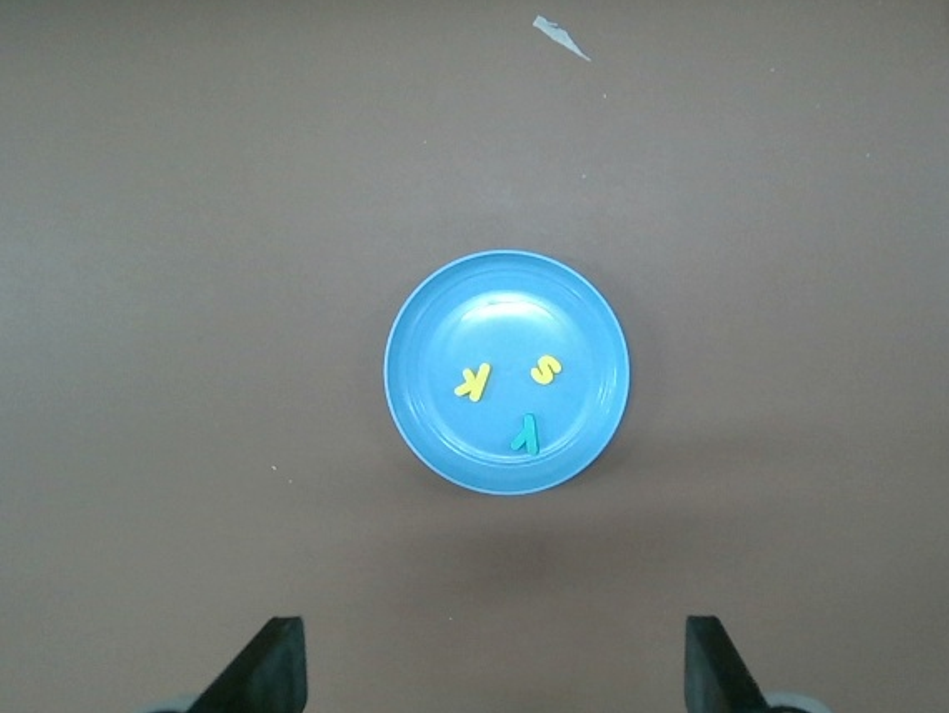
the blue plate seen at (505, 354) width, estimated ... 19.5 cm
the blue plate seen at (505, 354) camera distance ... 53.4 cm
